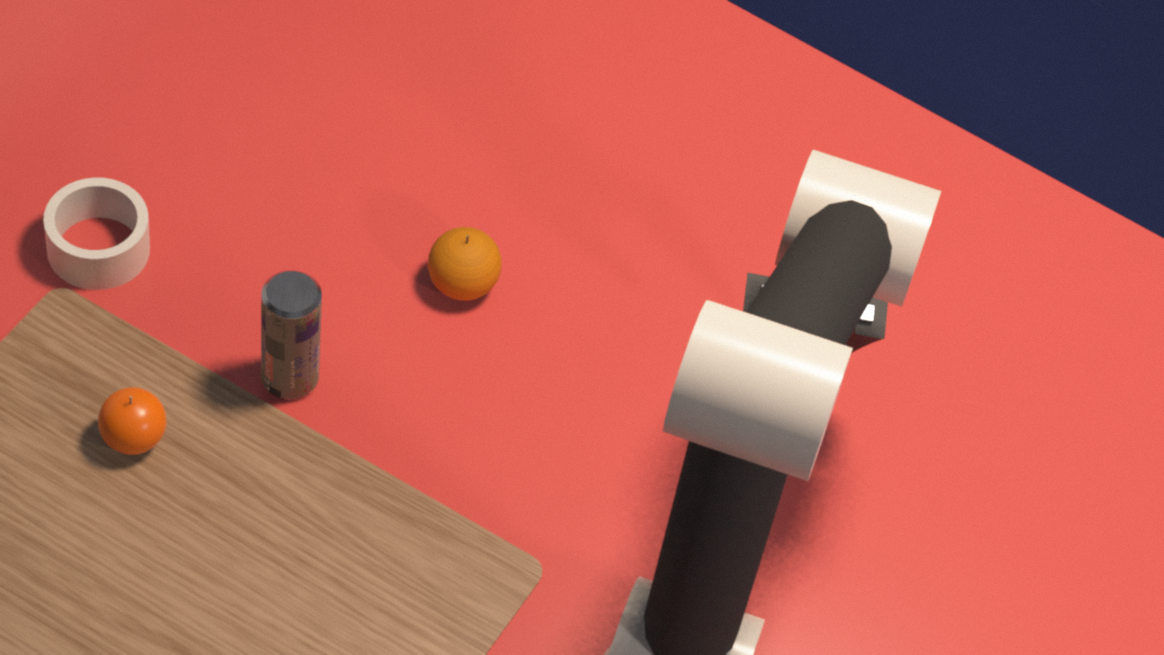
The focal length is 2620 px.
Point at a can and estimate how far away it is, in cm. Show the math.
Position in the image: (290, 334)
Endpoints: (261, 334), (320, 334)
Size in the image = 320 - 261 = 59 px
Physical size: about 5.2 cm
Distance from the camera = focal length * physical size / size in the image = 2620 * 5.2 / 59 = 230.9 cm
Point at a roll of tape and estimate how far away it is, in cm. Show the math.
Position in the image: (93, 206)
Endpoints: (92, 178), (102, 288)
Size in the image = sqrt((102 - 92)^2 + (288 - 178)^2) = 110 px
Physical size: about 10.5 cm
Distance from the camera = focal length * physical size / size in the image = 2620 * 10.5 / 110 = 250.1 cm
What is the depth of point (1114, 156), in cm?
357.0
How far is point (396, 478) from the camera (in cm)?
234.8
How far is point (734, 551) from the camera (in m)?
1.983
